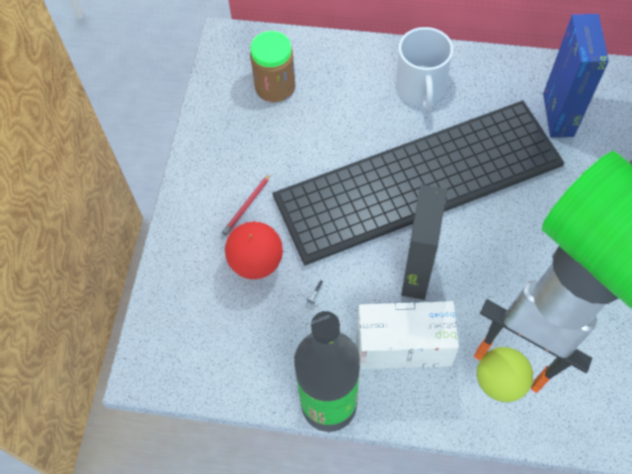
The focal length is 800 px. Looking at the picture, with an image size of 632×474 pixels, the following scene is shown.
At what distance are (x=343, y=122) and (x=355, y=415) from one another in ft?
1.561

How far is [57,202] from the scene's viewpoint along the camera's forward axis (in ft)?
5.269

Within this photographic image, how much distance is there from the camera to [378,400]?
1086mm

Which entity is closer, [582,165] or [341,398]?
[341,398]

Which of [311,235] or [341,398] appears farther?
[311,235]

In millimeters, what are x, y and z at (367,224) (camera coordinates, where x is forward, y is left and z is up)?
(1189, -77, 18)

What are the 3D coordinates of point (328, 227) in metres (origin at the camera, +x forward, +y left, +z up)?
(1.189, -0.018, 0.014)

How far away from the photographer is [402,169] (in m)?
1.234

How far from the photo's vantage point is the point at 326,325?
0.817 metres

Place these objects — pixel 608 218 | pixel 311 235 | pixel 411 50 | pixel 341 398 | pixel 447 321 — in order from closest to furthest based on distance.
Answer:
pixel 608 218, pixel 341 398, pixel 447 321, pixel 311 235, pixel 411 50

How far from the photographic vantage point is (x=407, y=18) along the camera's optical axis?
157.8 centimetres

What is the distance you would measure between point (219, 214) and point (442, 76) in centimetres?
40.9

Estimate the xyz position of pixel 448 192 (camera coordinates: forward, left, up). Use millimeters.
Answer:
(1211, -201, 68)

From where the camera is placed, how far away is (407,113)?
1.299 metres

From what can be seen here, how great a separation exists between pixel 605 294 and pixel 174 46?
192.0cm

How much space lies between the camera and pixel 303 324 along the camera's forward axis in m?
1.138

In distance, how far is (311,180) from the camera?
123.0 cm

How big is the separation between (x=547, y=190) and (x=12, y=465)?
54.69 inches

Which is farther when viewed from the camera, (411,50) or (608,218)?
(411,50)

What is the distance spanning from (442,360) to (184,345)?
360mm

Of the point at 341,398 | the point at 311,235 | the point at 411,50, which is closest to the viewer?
the point at 341,398

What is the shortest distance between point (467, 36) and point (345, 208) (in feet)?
1.946

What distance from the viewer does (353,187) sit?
1.219m
